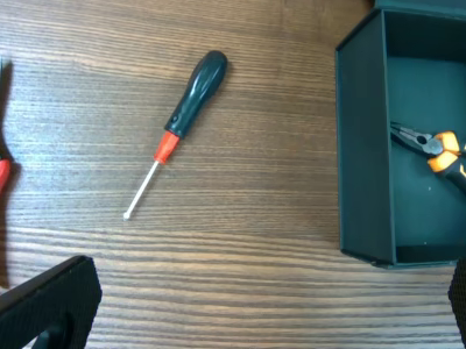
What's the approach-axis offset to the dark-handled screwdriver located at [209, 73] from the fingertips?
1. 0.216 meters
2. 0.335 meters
1
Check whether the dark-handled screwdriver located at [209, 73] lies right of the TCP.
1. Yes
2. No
2
